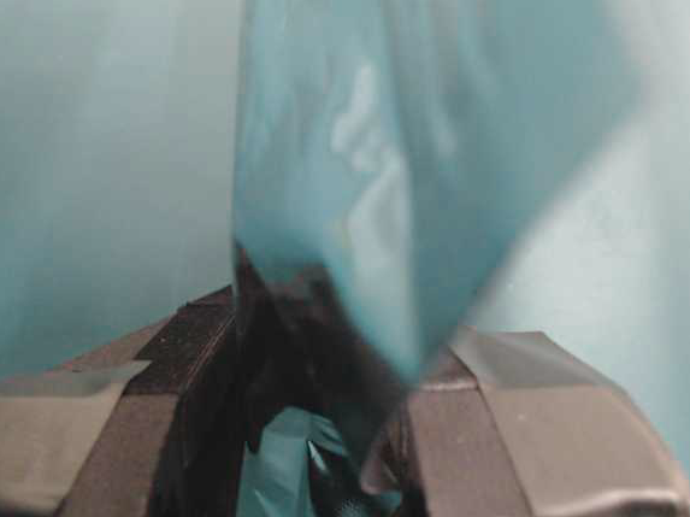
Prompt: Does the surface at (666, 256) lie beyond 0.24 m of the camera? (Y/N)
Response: N

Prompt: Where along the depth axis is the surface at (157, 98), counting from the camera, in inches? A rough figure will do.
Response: 8 in

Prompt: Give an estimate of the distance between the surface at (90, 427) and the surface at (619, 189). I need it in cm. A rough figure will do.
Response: 16 cm

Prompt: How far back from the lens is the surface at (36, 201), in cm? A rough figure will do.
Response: 18 cm

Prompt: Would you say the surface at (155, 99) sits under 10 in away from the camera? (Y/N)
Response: Y

